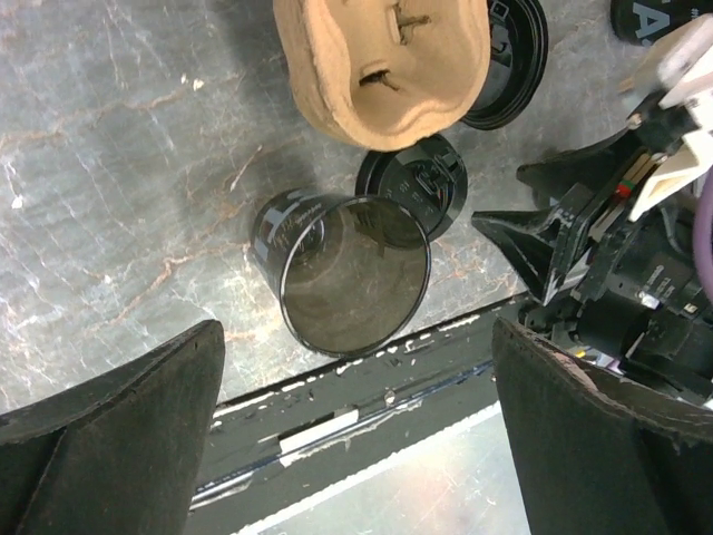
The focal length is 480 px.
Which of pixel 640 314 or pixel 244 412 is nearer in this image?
pixel 244 412

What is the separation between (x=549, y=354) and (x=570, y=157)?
0.24m

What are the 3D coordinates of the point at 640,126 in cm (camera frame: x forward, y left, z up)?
(19.7, -11.8, 5.8)

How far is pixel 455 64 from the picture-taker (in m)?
0.27

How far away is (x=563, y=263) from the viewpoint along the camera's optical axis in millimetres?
264

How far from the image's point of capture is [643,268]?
9.79 inches

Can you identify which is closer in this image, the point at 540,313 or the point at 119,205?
the point at 119,205

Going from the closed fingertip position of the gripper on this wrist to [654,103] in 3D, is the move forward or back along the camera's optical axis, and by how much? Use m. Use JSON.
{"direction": "forward", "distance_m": 0.039}

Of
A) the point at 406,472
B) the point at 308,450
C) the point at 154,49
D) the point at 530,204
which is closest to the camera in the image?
the point at 154,49

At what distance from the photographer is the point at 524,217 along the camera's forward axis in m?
0.29

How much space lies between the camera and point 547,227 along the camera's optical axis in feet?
0.86

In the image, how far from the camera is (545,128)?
410 millimetres

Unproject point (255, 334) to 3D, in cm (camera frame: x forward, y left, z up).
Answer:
(33.7, 7.0, -4.7)

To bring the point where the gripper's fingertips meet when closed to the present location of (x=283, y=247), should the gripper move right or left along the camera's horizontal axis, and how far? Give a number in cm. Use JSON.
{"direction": "left", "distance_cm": 3.6}

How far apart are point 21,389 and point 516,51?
0.39 m

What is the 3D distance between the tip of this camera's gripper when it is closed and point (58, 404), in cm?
8.3

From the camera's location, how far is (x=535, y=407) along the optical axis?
0.11 meters

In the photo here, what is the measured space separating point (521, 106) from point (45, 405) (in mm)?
350

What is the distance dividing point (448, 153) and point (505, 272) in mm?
149

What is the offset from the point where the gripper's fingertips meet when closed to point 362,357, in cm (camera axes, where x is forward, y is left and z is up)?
(24.5, -0.5, -5.4)

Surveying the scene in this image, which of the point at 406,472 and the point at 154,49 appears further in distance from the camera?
the point at 406,472

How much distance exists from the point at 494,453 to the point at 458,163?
34.0 centimetres

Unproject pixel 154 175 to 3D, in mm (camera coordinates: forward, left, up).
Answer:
(272, 114, 52)

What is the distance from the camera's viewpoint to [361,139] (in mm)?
240

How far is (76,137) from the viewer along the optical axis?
0.25 metres

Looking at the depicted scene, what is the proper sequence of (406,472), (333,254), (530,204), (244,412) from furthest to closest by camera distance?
1. (406,472)
2. (530,204)
3. (244,412)
4. (333,254)
